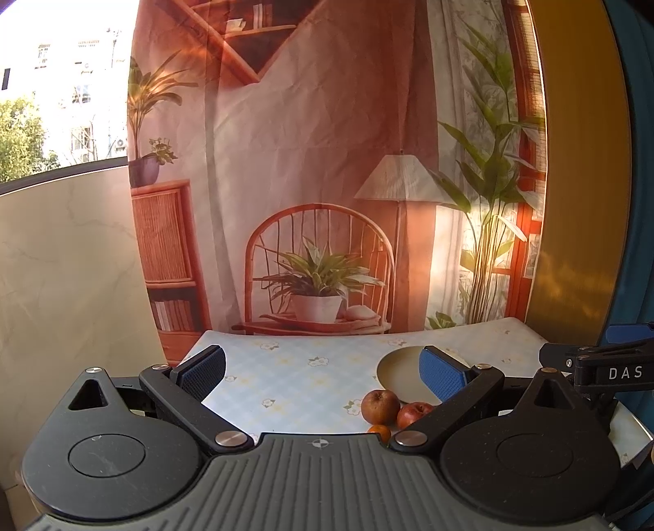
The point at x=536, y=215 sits 74.6 cm from the camera.
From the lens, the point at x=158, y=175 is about 72.0 cm away.
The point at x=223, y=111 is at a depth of 66.7 cm.
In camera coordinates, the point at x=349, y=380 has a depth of 59.1 cm.
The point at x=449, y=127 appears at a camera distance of 67.4 cm.
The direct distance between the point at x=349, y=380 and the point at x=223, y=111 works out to 70.3 cm.
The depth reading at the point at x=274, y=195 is 74.7 cm.
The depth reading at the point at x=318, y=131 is 68.8 cm.
